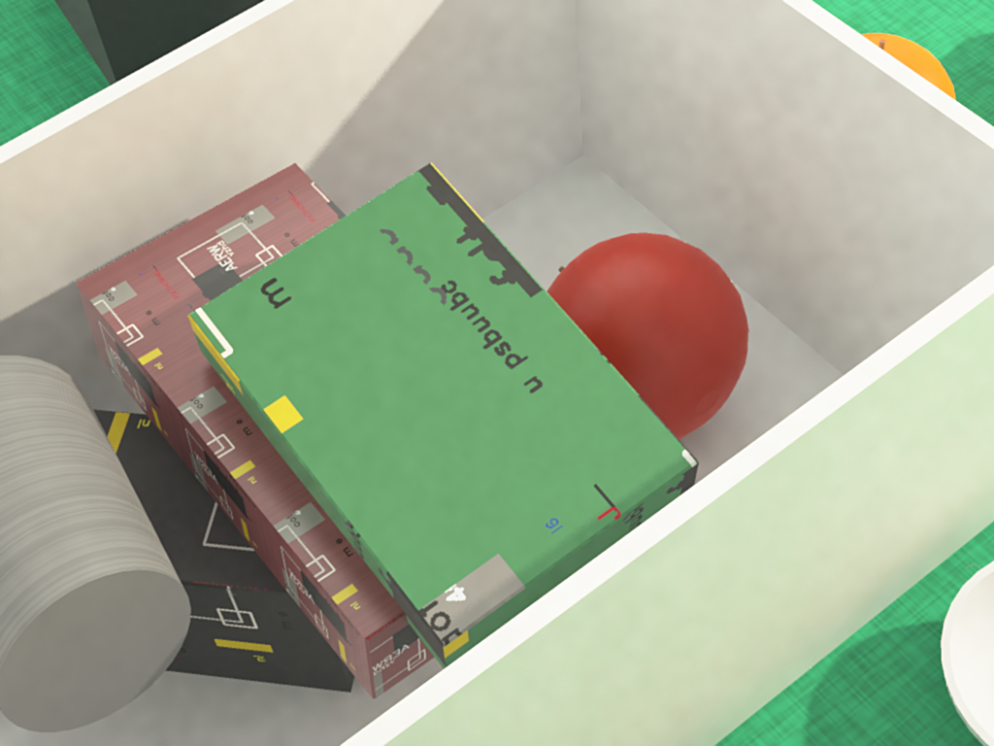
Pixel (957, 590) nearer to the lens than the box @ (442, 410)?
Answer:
No.
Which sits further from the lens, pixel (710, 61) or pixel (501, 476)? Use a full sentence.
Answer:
When pixel (501, 476) and pixel (710, 61) are compared by camera distance, the farther is pixel (710, 61).
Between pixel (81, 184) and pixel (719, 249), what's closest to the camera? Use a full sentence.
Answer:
Between pixel (81, 184) and pixel (719, 249), the one that comes first in depth is pixel (81, 184).
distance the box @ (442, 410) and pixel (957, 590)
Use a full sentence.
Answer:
distance from the box @ (442, 410) to pixel (957, 590) is roughly 22.8 cm
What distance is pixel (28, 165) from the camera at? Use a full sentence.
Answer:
The depth of pixel (28, 165) is 56.8 cm.
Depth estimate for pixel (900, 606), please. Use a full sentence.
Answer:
Looking through the camera, pixel (900, 606) is about 62.4 cm away.
